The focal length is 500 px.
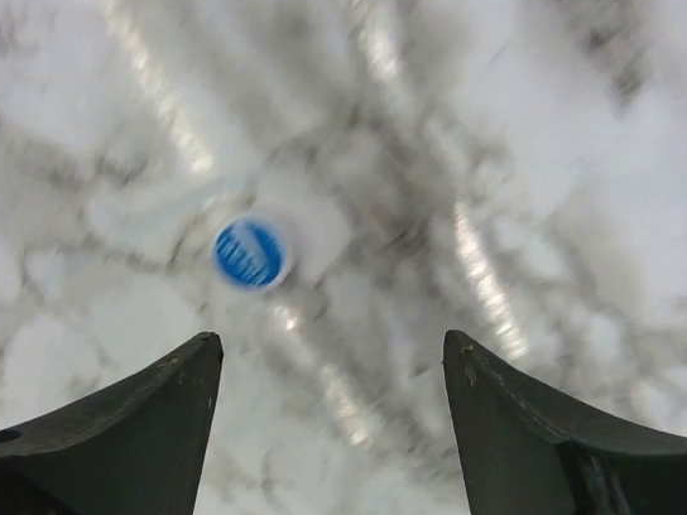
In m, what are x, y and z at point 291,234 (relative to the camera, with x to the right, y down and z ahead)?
(-0.019, -0.009, 0.186)

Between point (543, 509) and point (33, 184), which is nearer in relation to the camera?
point (543, 509)

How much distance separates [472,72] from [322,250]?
0.081 metres

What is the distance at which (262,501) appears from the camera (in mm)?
218

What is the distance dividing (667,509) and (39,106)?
0.208 metres

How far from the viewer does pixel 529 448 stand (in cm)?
7.6

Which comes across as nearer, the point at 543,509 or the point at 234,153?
the point at 543,509

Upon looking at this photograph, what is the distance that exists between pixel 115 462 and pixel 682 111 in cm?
19.4

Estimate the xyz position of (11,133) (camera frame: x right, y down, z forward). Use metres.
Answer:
(-0.121, -0.045, 0.182)

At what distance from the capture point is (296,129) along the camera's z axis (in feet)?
0.577

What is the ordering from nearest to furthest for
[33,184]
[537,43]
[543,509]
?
[543,509] < [537,43] < [33,184]

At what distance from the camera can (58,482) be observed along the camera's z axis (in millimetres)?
66

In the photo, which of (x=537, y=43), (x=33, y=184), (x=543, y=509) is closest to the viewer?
(x=543, y=509)

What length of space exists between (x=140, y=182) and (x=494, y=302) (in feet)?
0.457

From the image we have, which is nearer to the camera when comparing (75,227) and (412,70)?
(412,70)

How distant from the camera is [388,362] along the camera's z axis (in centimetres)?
19.7

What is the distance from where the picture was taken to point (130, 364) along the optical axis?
0.204m

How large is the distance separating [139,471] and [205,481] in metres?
0.143

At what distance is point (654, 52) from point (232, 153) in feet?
0.478

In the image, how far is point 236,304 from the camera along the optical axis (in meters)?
0.194

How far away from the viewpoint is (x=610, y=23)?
16.1 centimetres

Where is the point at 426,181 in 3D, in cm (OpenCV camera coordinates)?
(2.9, -2.7, 17.7)

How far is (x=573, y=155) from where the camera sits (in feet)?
0.564
